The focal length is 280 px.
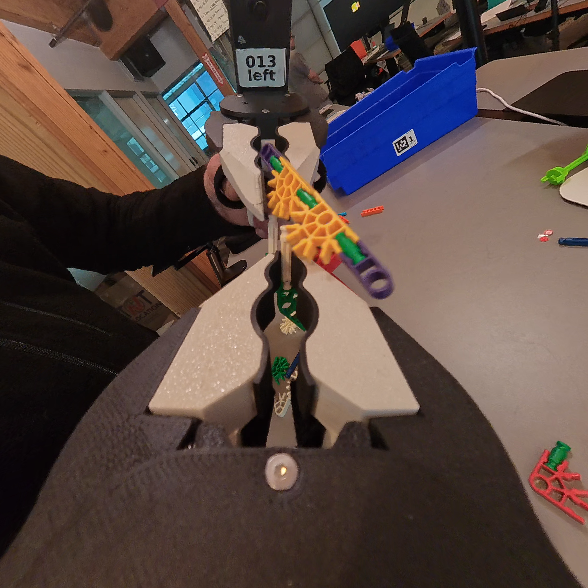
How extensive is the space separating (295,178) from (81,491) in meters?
0.122

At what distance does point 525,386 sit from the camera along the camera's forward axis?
20.2 centimetres

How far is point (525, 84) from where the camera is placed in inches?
18.71

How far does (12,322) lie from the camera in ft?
0.705

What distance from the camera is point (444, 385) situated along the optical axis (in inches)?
2.83

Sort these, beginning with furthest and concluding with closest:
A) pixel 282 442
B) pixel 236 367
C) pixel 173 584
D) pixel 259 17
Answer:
pixel 282 442 > pixel 259 17 > pixel 236 367 > pixel 173 584

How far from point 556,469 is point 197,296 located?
0.812 metres

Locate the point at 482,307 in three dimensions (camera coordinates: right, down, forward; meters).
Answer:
(0.169, 0.011, 0.257)

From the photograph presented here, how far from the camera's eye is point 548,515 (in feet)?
0.525

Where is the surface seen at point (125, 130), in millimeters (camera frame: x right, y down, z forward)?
(-2336, -2274, 3651)

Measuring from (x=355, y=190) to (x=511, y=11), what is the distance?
243.3 centimetres

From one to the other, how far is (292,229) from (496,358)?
204 millimetres

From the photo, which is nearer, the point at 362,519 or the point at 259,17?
the point at 362,519

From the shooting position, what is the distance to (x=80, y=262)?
15.02 inches

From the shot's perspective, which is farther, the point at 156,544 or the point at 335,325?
the point at 335,325

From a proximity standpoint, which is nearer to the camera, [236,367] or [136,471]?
[136,471]

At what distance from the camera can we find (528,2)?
182.0 centimetres

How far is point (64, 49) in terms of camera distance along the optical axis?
3.073 metres

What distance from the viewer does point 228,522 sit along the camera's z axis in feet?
0.148

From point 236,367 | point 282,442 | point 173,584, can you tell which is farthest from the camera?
point 282,442

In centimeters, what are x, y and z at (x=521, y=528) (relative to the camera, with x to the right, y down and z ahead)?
(3.8, 3.9, 5.0)

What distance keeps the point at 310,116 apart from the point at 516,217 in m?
0.247

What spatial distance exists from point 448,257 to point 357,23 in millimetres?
6058
